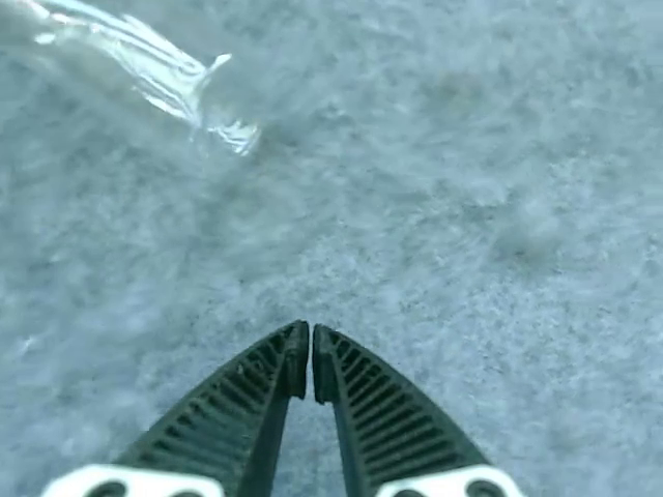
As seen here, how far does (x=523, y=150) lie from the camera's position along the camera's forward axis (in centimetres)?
15.0

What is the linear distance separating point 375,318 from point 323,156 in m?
0.055

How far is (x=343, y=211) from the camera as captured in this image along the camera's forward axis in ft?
0.487

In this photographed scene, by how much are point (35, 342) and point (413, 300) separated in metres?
0.117

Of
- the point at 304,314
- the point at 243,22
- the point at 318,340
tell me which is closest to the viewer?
the point at 318,340

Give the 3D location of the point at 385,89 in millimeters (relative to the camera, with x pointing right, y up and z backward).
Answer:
(14, 53, -155)

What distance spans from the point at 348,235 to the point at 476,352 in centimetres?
5.2

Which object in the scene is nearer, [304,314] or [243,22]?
[304,314]

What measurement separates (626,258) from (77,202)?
0.570 feet

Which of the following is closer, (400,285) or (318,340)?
(318,340)

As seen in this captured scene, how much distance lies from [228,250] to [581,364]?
4.40 inches

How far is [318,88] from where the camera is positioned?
15.7cm

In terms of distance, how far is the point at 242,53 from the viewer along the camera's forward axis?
0.161 metres

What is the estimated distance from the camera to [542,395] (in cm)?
13.6

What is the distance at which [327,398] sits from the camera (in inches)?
4.36

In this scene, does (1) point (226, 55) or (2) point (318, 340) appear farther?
(1) point (226, 55)

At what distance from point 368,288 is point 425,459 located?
67 millimetres

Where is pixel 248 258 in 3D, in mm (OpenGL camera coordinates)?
(-30, -3, -147)

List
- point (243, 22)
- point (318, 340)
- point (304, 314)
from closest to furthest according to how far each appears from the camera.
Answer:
point (318, 340) → point (304, 314) → point (243, 22)

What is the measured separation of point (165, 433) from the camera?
3.31 inches

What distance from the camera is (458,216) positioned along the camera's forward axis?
0.146m

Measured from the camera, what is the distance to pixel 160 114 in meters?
0.157

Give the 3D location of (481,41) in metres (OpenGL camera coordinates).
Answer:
(0.047, 0.070, -0.158)
